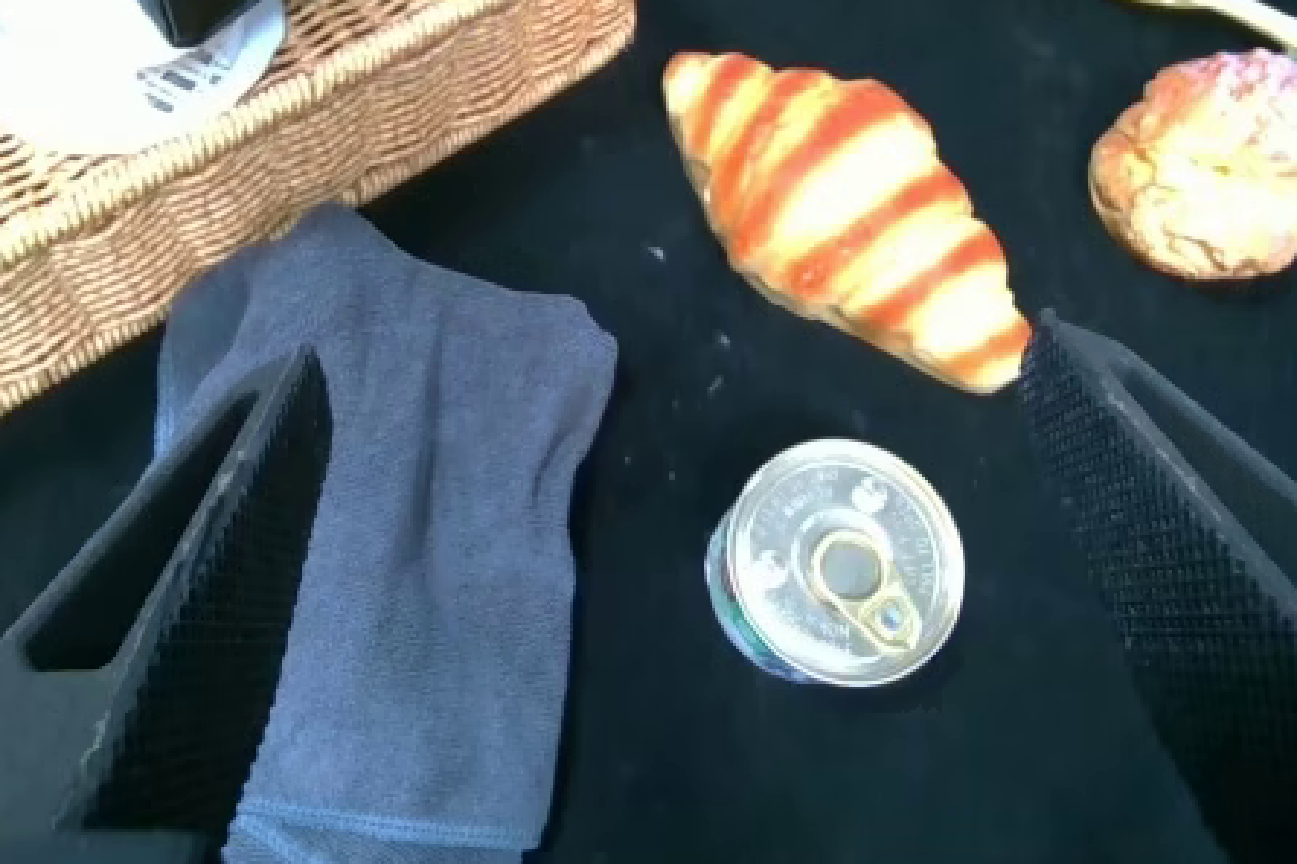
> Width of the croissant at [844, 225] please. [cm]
7.2 centimetres.
